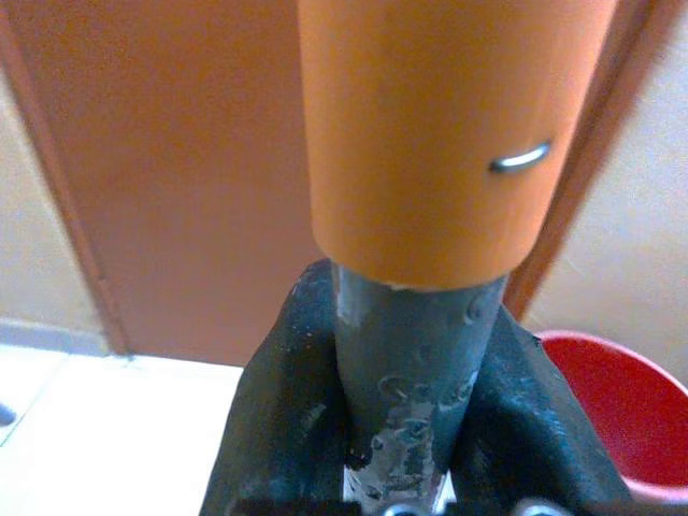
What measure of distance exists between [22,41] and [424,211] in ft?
2.415

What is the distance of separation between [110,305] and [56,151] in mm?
334

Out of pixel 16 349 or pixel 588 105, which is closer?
pixel 588 105

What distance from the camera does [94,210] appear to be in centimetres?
74.5

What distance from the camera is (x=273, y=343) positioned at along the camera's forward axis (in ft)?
0.221

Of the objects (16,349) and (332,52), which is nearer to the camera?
(332,52)

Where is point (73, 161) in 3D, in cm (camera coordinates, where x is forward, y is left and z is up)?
(68.6, 43.6, 15.4)

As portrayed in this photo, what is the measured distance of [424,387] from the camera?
58mm

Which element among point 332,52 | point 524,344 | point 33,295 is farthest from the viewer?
point 33,295

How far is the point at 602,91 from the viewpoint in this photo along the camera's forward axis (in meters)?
0.549

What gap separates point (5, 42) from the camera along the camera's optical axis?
56.9 cm

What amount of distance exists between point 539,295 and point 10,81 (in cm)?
88.6

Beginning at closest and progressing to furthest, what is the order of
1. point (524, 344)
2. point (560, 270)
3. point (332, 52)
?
point (332, 52) → point (524, 344) → point (560, 270)

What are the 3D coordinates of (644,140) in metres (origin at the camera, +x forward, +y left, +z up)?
(0.584, -0.399, 0.160)

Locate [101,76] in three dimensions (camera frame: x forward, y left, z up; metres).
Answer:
(0.596, 0.341, 0.252)

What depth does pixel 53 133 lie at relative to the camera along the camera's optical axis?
25.84 inches

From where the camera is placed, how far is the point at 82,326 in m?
0.923

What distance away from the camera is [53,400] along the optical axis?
874 mm

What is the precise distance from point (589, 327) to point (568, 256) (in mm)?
192

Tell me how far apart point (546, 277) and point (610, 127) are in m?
0.274

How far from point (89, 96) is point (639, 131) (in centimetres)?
75.9

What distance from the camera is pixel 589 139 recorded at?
0.587 metres
